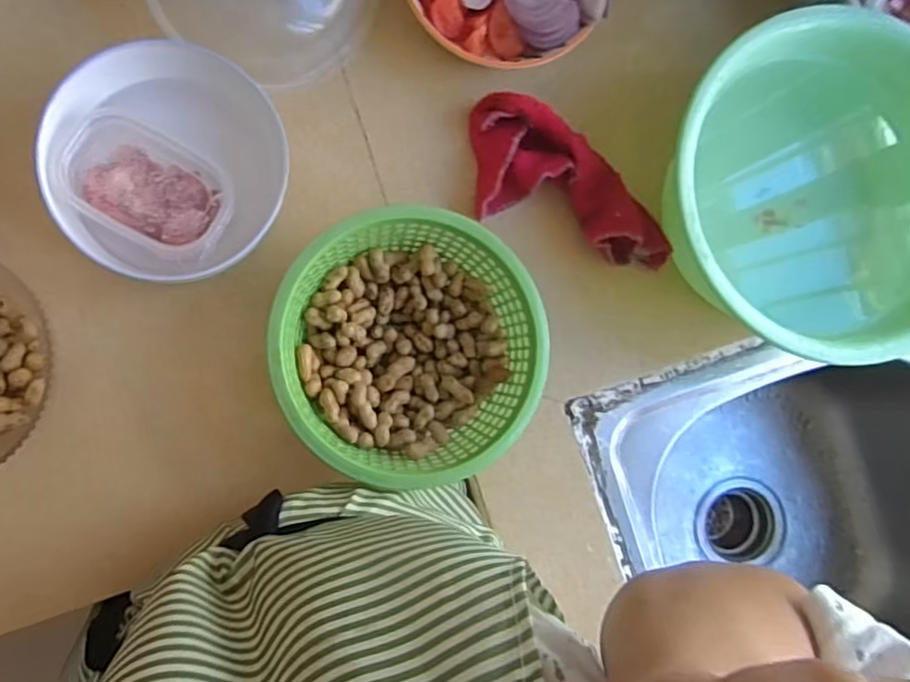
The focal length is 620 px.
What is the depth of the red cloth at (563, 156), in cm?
52.0
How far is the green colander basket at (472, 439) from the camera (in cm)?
48.5
